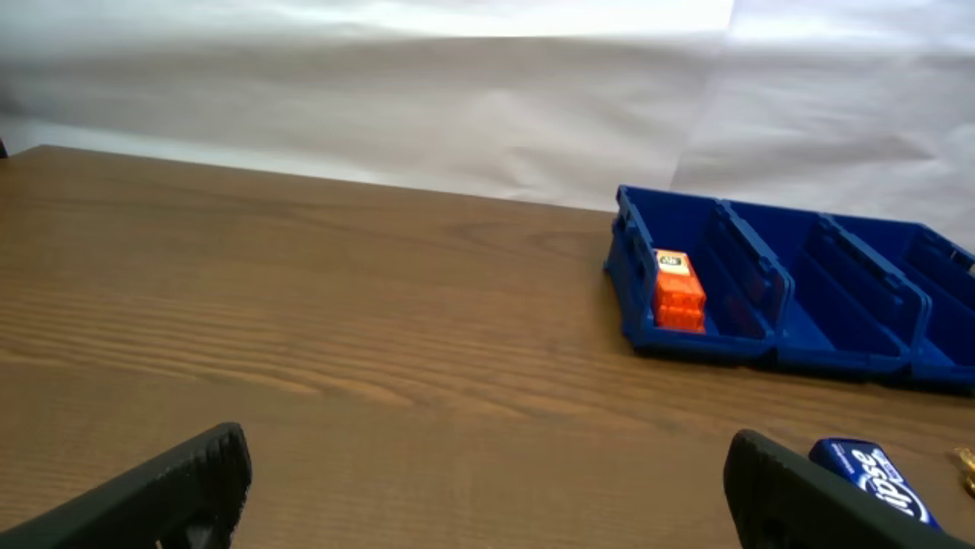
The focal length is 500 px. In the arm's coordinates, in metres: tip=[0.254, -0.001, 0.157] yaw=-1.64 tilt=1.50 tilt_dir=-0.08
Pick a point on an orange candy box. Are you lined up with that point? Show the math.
Orange candy box: pixel (680, 290)
Where the gripper would land if it went straight down: below the picture
Error right in the picture ≈ 0.161 m
Error up in the picture ≈ 0.278 m
Picture right, in the arm's axes = (cos(yaw), sin(yaw)) = (cos(-1.64), sin(-1.64)) = (-0.069, -0.998)
Picture up, in the arm's axes = (-sin(yaw), cos(yaw)) = (0.998, -0.069)
Move = error right · picture right + error up · picture up = 0.161 · (-0.069, -0.998) + 0.278 · (0.998, -0.069) = (0.266, -0.180) m
New position = tip + move = (0.254, -0.001) + (0.266, -0.180) = (0.520, -0.181) m
Distance to move = √(0.266² + (-0.180)²) = 0.321 m
Lined up (within 0.02 m)? 0.321 ≥ 0.02, so no
